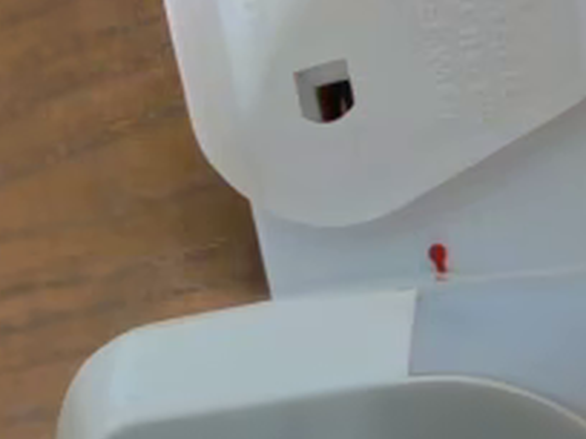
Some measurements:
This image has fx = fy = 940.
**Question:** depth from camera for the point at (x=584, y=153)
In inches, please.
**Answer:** around 3.7 in

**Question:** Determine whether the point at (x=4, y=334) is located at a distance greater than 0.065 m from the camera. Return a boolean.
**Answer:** true

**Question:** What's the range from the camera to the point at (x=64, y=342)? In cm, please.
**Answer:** around 15.0 cm

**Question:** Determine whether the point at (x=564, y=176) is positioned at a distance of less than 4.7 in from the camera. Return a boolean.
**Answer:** true

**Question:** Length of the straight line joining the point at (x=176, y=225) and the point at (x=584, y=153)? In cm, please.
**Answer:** around 6.7 cm

